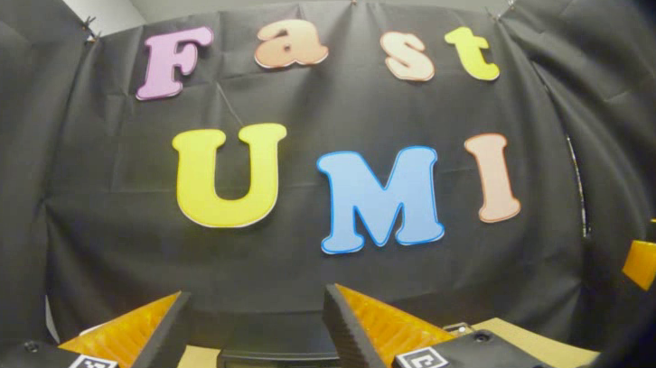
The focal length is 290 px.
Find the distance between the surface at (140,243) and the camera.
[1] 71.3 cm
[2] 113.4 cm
[1] 71.3 cm
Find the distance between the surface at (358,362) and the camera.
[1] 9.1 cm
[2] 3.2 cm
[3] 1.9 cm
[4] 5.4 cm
[1] 9.1 cm
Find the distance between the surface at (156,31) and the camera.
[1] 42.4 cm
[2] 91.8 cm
[2] 91.8 cm
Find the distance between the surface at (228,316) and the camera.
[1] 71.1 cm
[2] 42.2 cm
[1] 71.1 cm
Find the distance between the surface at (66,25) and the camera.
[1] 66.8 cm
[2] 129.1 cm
[1] 66.8 cm
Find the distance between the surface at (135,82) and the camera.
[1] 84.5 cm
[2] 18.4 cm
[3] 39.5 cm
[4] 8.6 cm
[1] 84.5 cm
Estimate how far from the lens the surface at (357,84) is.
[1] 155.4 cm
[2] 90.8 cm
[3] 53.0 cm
[2] 90.8 cm
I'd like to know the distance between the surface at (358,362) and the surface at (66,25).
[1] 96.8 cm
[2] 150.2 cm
[2] 150.2 cm
